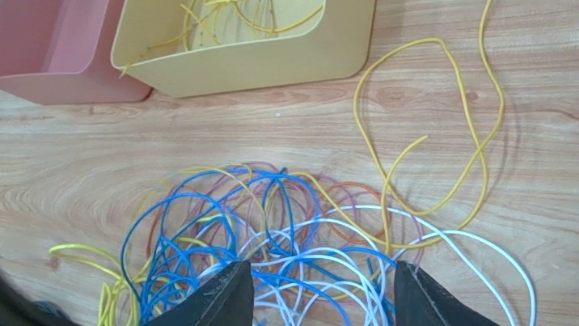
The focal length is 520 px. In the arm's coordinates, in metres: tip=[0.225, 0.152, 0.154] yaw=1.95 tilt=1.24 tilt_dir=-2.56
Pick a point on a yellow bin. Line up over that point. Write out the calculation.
Yellow bin: pixel (194, 59)
Spot straight below the gripper: (459, 318)
Offset right in the image ~ -0.144 m
Offset up in the image ~ 0.168 m
Image right, in the arm's axes = (cos(yaw), sin(yaw)) = (cos(1.95), sin(1.95)) = (-0.370, 0.929)
Image up, in the arm's axes = (-sin(yaw), cos(yaw)) = (-0.929, -0.370)
Move = offset right * image right + offset up * image up = -0.144 * (-0.370, 0.929) + 0.168 * (-0.929, -0.370) = (-0.103, -0.196) m
New position = tip + move = (0.225, 0.152) + (-0.103, -0.196) = (0.122, -0.044) m
Distance to move = sqrt((-0.103)**2 + (-0.196)**2) = 0.221 m
Lined up before moving (within 0.02 m)? 0.221 >= 0.02, so no
